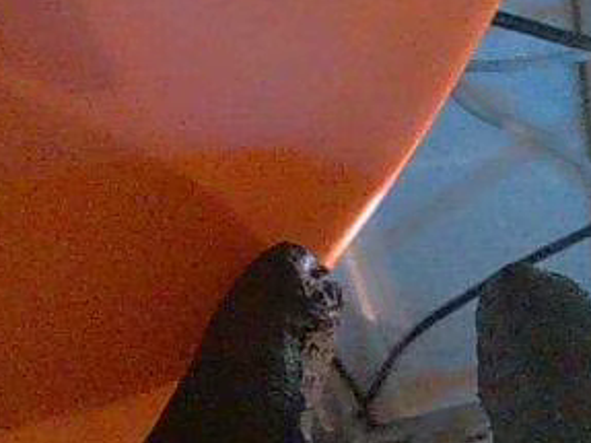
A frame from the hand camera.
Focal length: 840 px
the spot at x=5, y=386 depth (from camera): 3.5 inches
the spot at x=13, y=252 z-depth: 3.5 inches
3D dist the spot at x=97, y=81 to the spot at x=5, y=386: 1.3 inches
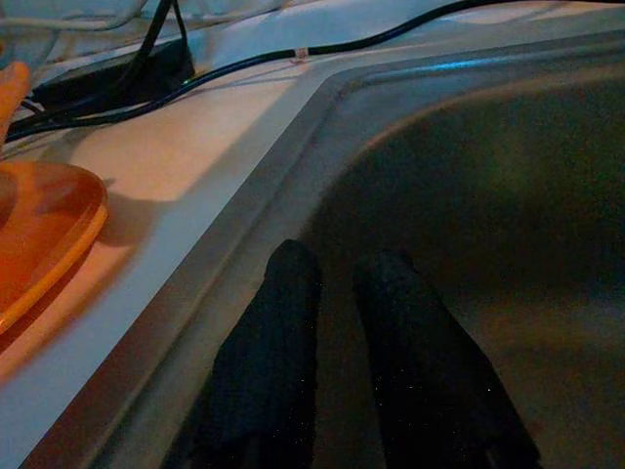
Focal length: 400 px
the spot at x=262, y=184 depth (from camera): 6.4 inches
the spot at x=136, y=39 z-depth: 13.8 inches
3D dist the spot at x=204, y=77 to the spot at x=136, y=39: 4.0 inches
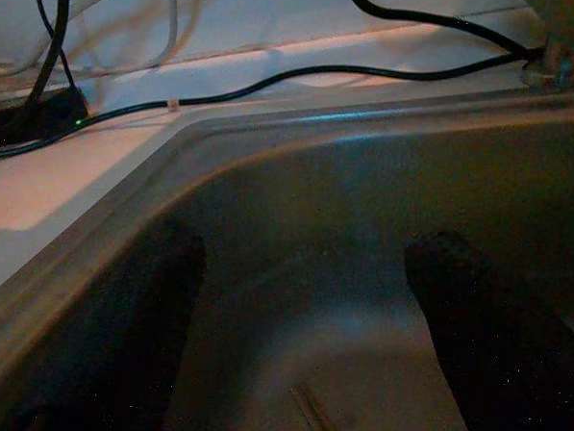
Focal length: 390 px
the spot at x=100, y=191 depth (from camera): 9.3 inches
the spot at x=378, y=60 z-depth: 11.8 inches
3D dist the spot at x=314, y=128 to the spot at x=378, y=60: 3.7 inches
